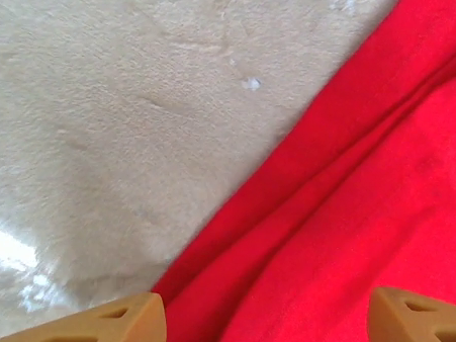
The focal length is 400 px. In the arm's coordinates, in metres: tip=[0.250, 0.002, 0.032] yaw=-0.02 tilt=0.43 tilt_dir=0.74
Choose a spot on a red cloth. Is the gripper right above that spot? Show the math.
Red cloth: pixel (429, 176)
Spot straight below the gripper: (243, 276)
Error right in the picture ≈ 0.061 m
Error up in the picture ≈ 0.025 m
Picture right, in the arm's axes = (cos(yaw), sin(yaw)) = (cos(-0.02), sin(-0.02)) = (1.000, -0.020)
Picture up, in the arm's axes = (-sin(yaw), cos(yaw)) = (0.020, 1.000)
Move = error right × picture right + error up × picture up = 0.061 × (1.000, -0.020) + 0.025 × (0.020, 1.000) = (0.061, 0.024) m
New position = tip + move = (0.250, 0.002) + (0.061, 0.024) = (0.311, 0.026) m
Distance to move = √(0.061² + 0.024²) = 0.066 m
Lined up (within 0.02 m)? 0.066 ≥ 0.02, so no
